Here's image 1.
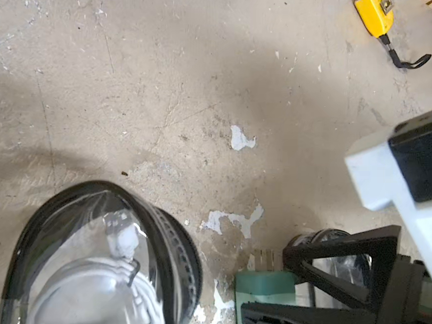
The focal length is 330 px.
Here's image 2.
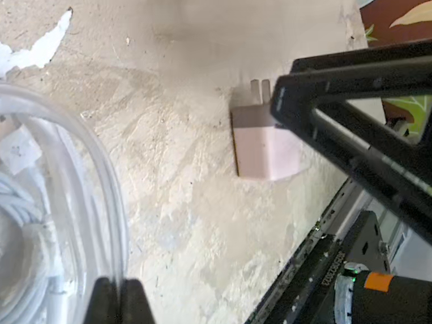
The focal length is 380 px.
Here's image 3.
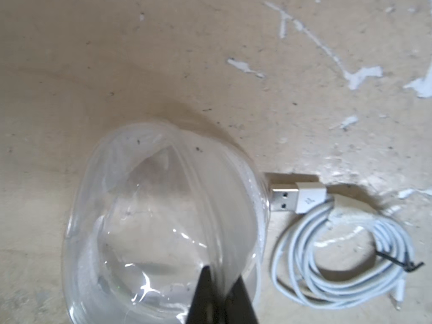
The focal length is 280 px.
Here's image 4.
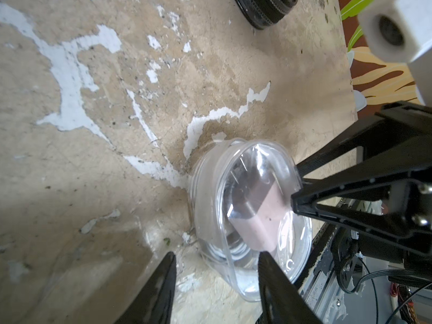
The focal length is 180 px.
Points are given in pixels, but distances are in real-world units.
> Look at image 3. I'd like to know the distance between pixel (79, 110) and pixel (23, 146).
Around 1.4 in.
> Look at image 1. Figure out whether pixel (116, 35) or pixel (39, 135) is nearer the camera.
Going with pixel (39, 135).
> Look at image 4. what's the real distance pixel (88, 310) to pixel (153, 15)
Around 6.4 in.
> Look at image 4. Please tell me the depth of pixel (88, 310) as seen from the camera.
Around 3.4 in.
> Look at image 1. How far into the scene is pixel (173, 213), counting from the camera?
That's 9.2 in.
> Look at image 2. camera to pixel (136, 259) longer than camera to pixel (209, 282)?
Nope
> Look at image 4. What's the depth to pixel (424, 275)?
Somewhere near 10.2 in.
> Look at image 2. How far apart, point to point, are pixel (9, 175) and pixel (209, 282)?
Roughly 5.7 in.
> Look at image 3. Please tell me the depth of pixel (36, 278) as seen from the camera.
Estimated at 6.5 in.
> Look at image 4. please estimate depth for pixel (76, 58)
Close to 3.6 in.
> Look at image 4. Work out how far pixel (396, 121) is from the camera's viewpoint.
It's 4.8 in away.
